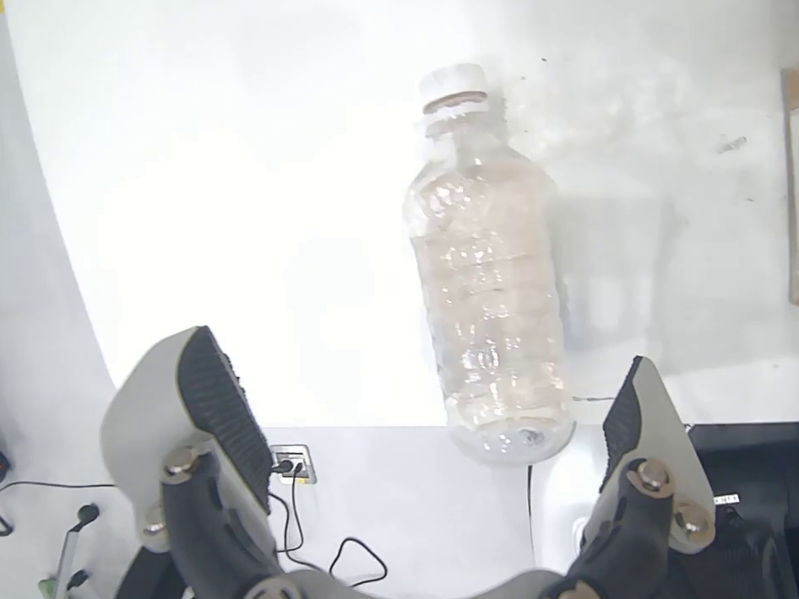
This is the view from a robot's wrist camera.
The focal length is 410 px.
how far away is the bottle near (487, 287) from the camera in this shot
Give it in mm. ~182 mm
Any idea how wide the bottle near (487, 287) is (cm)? ~6.3 cm
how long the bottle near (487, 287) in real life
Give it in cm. ~18.1 cm
